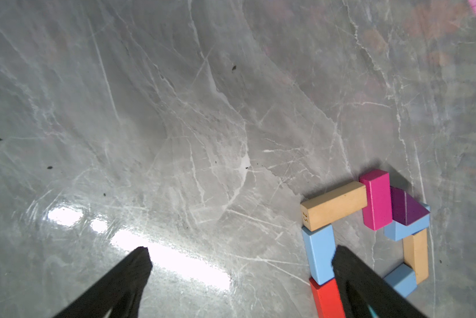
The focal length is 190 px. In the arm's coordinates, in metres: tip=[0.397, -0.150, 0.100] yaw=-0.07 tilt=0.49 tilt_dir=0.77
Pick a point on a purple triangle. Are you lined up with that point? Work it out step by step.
Purple triangle: pixel (407, 209)
Spot straight below the gripper: (215, 196)
Offset right in the image ≈ 0.210 m
Offset up in the image ≈ -0.029 m
Image right, in the arm's axes = (cos(yaw), sin(yaw)) = (cos(-0.07), sin(-0.07)) = (0.998, -0.070)
Image up, in the arm's axes = (-sin(yaw), cos(yaw)) = (0.070, 0.998)
Move = offset right × image right + offset up × image up = 0.210 × (0.998, -0.070) + (-0.029) × (0.070, 0.998) = (0.208, -0.044) m
New position = tip + move = (0.397, -0.150) + (0.208, -0.044) = (0.605, -0.194) m
Distance to move = √(0.208² + (-0.044)²) = 0.213 m
Lined up (within 0.02 m)? 0.213 ≥ 0.02, so no
